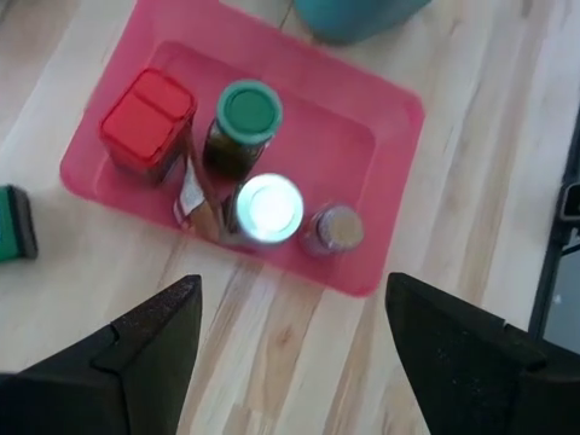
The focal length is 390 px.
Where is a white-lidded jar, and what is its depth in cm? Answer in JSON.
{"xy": [270, 207], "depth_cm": 25.3}
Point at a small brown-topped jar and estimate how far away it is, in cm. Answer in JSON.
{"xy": [336, 227], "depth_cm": 31.7}
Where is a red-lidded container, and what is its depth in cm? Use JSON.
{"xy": [148, 121], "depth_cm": 26.9}
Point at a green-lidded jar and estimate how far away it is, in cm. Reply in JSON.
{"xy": [247, 121], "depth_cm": 25.7}
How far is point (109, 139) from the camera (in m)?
0.263
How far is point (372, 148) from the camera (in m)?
0.398
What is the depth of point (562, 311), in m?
0.421
